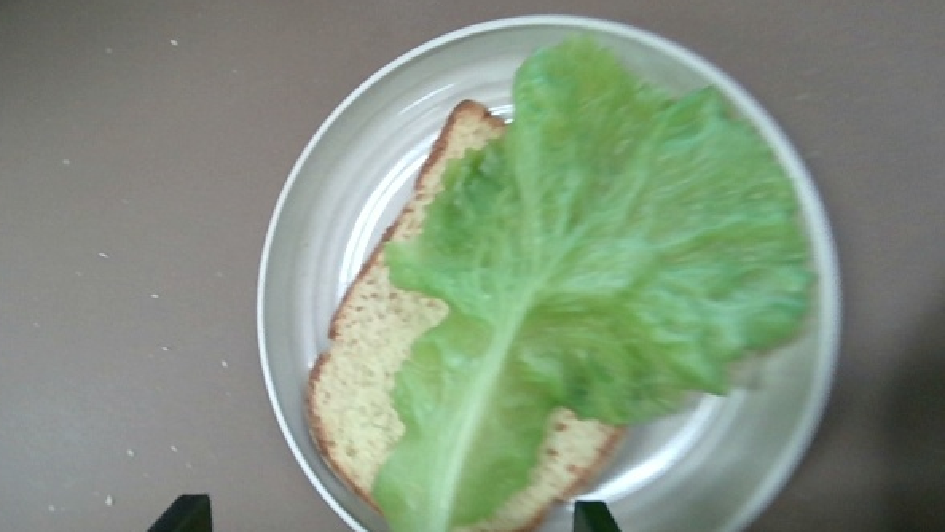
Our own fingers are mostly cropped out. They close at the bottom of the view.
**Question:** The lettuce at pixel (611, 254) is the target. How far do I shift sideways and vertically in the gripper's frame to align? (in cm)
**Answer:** It's 6 cm right and 7 cm up.

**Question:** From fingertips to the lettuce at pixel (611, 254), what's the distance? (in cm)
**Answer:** Estimated at 10 cm.

